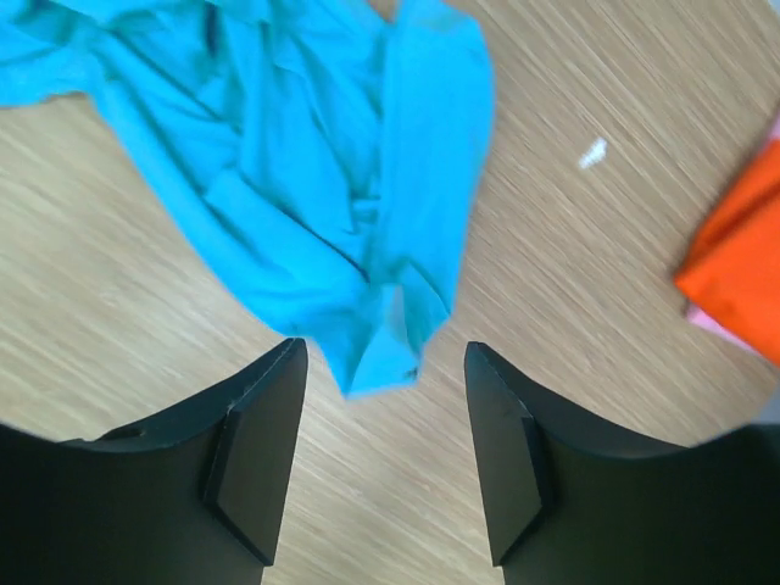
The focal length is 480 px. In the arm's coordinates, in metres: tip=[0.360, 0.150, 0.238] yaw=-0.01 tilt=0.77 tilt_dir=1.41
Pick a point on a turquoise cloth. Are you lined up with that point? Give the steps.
Turquoise cloth: pixel (307, 134)
Spot straight below the gripper: (345, 284)
Offset right in the image ≈ -0.027 m
Offset up in the image ≈ 0.105 m
Image right, in the arm's axes = (cos(yaw), sin(yaw)) = (cos(-0.01), sin(-0.01)) = (1.000, -0.010)
Image up, in the arm's axes = (-sin(yaw), cos(yaw)) = (0.010, 1.000)
Move = offset right × image right + offset up × image up = -0.027 × (1.000, -0.010) + 0.105 × (0.010, 1.000) = (-0.026, 0.105) m
Goal = tip + move = (0.360, 0.150) + (-0.026, 0.105) = (0.334, 0.255) m
Length of the move = √((-0.026)² + 0.105²) = 0.108 m
Lined up (within 0.02 m)? 0.108 ≥ 0.02, so no
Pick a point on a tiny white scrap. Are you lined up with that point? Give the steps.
Tiny white scrap: pixel (597, 151)
Spot straight below the gripper: (345, 284)
Offset right in the image ≈ 0.202 m
Offset up in the image ≈ 0.106 m
Image right, in the arm's axes = (cos(yaw), sin(yaw)) = (cos(-0.01), sin(-0.01)) = (1.000, -0.010)
Image up, in the arm's axes = (-sin(yaw), cos(yaw)) = (0.010, 1.000)
Move = offset right × image right + offset up × image up = 0.202 × (1.000, -0.010) + 0.106 × (0.010, 1.000) = (0.203, 0.104) m
Goal = tip + move = (0.360, 0.150) + (0.203, 0.104) = (0.563, 0.254) m
Length of the move = √(0.203² + 0.104²) = 0.228 m
Lined up (within 0.02 m)? 0.228 ≥ 0.02, so no
